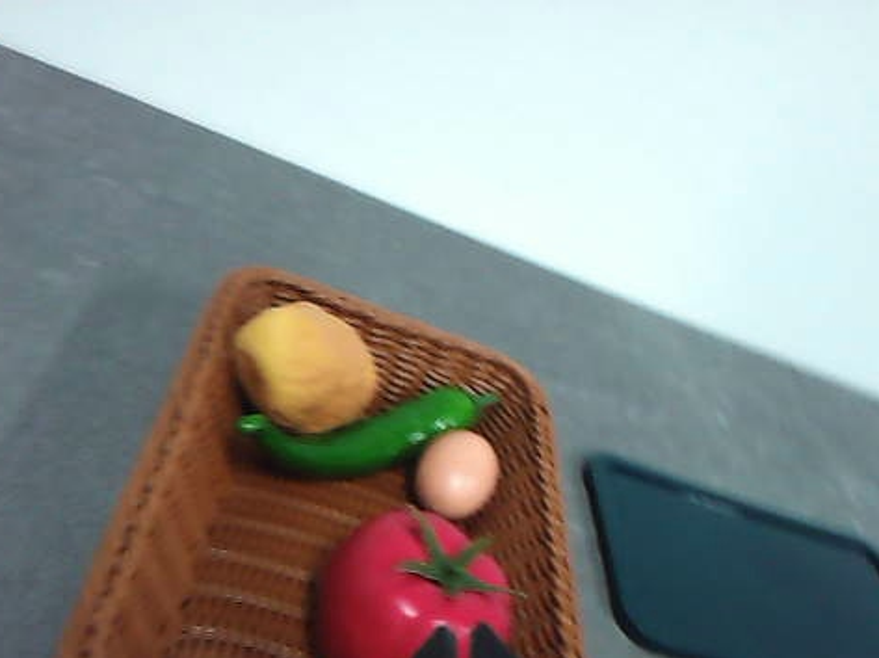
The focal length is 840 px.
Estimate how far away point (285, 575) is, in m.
0.390
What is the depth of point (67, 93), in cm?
64.9
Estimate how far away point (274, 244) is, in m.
0.621
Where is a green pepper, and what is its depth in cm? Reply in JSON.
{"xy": [372, 445], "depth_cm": 44.6}
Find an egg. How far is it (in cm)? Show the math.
Location: (459, 463)
Edge pixels: (422, 455), (493, 491)
Apparent size = √((493 - 422)² + (491 - 455)²) = 80 px
Actual size ≈ 4.3 cm
Distance = focal length × actual size / apparent size = 840 × 4.3 / 80 = 45.1 cm
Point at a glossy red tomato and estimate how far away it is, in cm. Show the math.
Location: (381, 608)
Edge pixels: (318, 604), (511, 604)
Apparent size = 511 - 318 = 193 px
Actual size ≈ 7.8 cm
Distance = focal length × actual size / apparent size = 840 × 7.8 / 193 = 33.9 cm
